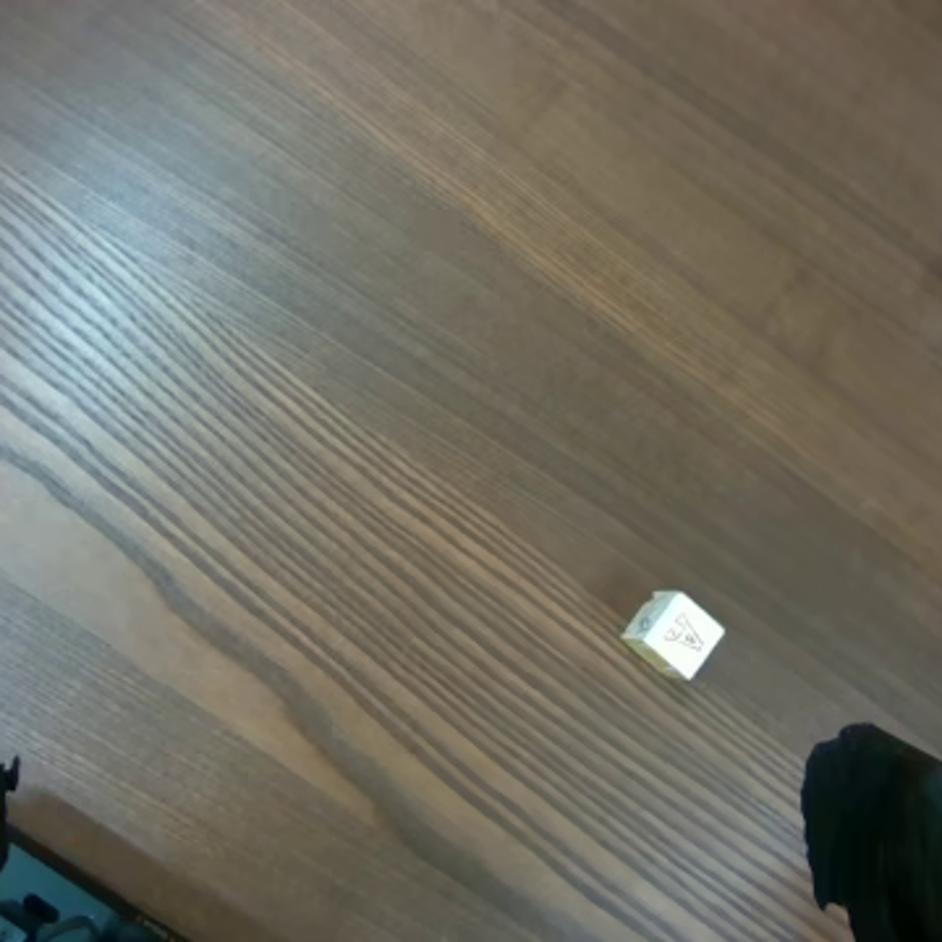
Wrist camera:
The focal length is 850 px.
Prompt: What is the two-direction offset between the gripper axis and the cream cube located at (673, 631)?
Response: right 11.9 centimeters, then down 16.7 centimeters

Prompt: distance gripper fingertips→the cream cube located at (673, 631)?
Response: 32.4 centimeters

